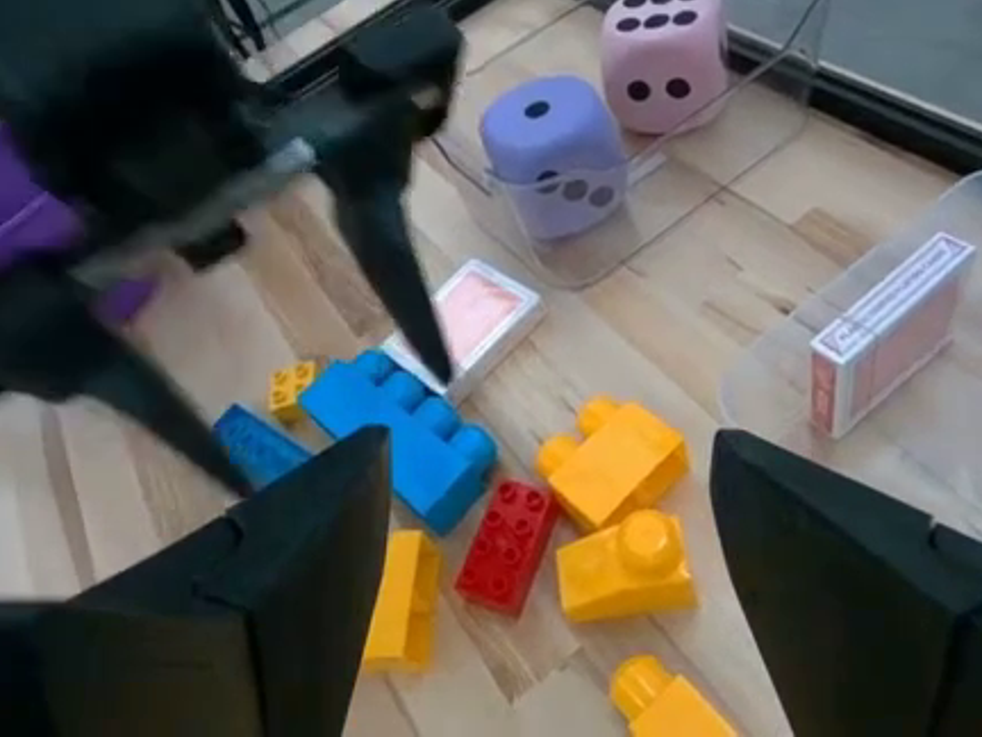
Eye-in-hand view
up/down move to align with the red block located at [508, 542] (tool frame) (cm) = down: 18.1
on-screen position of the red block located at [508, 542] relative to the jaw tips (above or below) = below
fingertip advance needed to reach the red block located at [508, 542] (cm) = 22.2
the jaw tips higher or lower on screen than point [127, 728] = higher
